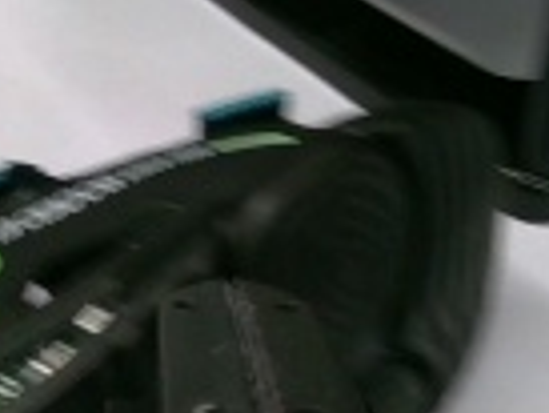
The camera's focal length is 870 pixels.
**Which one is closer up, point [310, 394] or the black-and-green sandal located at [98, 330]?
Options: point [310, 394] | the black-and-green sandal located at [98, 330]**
point [310, 394]

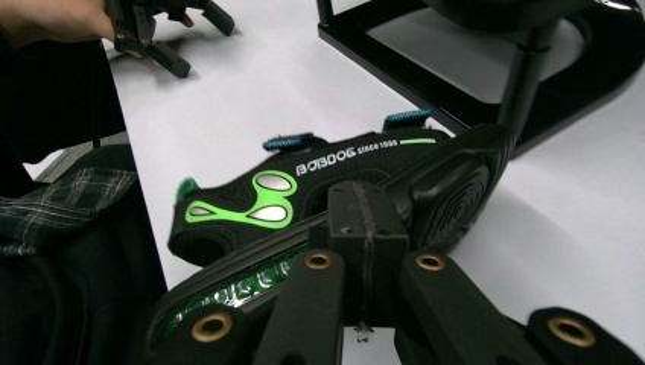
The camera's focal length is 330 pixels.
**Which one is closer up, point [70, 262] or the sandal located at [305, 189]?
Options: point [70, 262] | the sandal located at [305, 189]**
the sandal located at [305, 189]

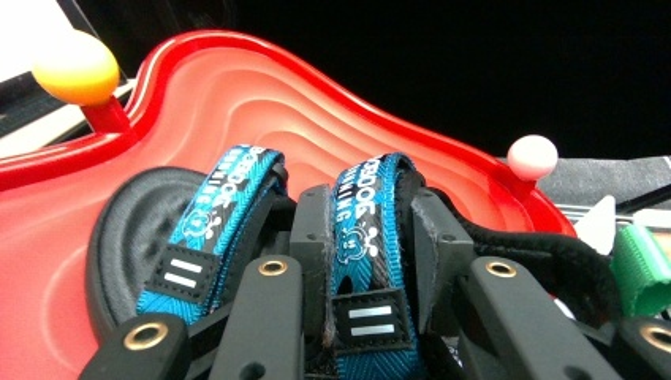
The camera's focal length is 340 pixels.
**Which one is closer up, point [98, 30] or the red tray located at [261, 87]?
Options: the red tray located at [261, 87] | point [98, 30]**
the red tray located at [261, 87]

